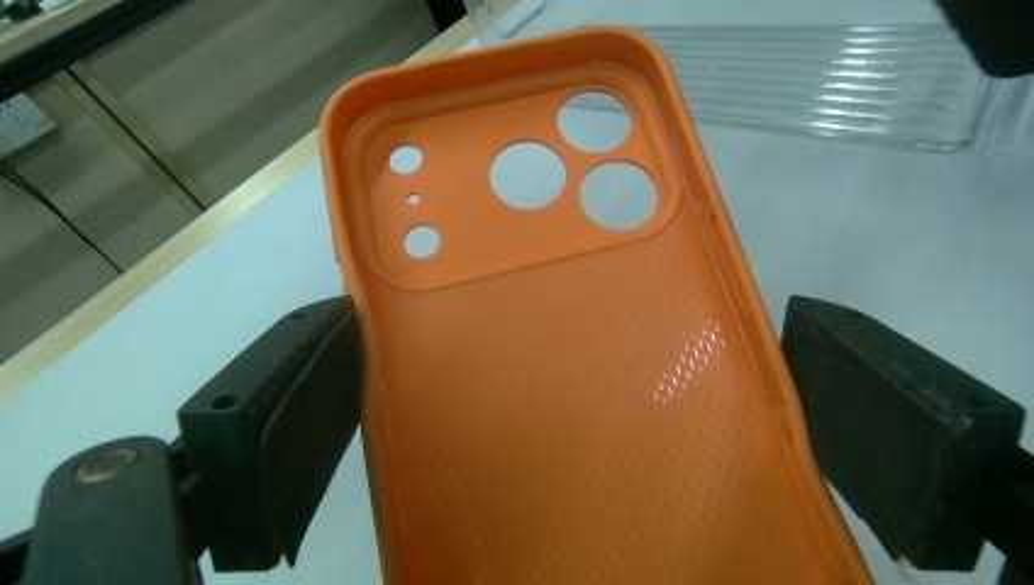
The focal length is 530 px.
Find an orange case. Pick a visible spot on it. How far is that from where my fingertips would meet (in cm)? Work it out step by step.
Where the fingertips would meet: at (563, 327), depth: about 11.4 cm
Orange case: at (586, 437), depth: about 8.8 cm
Forward = object depth - fingertip depth = 8.8 - 11.4 = -2.6 cm
Right of the fingertips: about 0.2 cm
Down from the fingertips: about 1.7 cm
Distance = sqrt(forward^2 + right^2 + down^2) = sqrt((-2.6)^2 + 0.2^2 + 1.7^2) = 3.1 cm
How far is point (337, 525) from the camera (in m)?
0.182
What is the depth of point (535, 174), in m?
0.283
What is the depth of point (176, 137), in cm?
126.3
